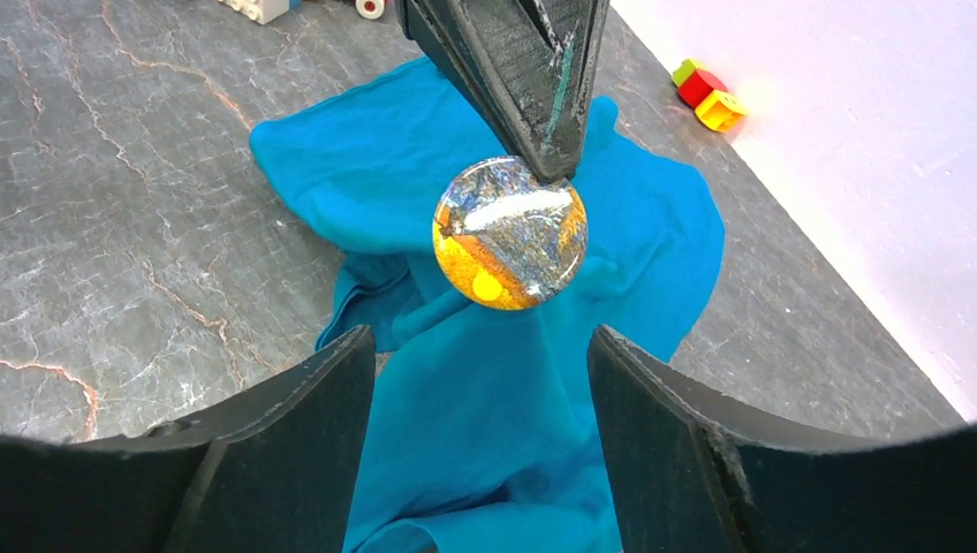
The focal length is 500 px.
Tell me if the tool tip is pointed at the brooch with no more than 0.02 m of miss.
No.
How far does the arm still need to advance before the fingertips are even with the brooch? Measure in metres. Leave out the unit.
0.012
